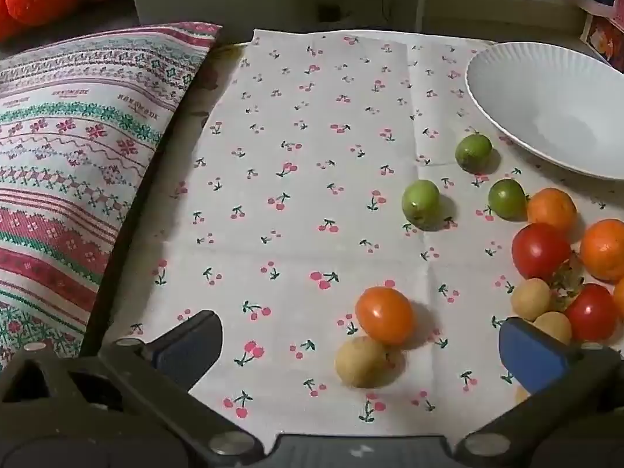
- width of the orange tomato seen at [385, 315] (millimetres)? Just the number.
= 35
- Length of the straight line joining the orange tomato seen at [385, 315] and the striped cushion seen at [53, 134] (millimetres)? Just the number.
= 270
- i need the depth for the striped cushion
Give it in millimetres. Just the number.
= 259
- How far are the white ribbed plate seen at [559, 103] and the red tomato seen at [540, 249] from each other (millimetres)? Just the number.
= 217
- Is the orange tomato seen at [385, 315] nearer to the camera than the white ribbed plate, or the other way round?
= orange tomato
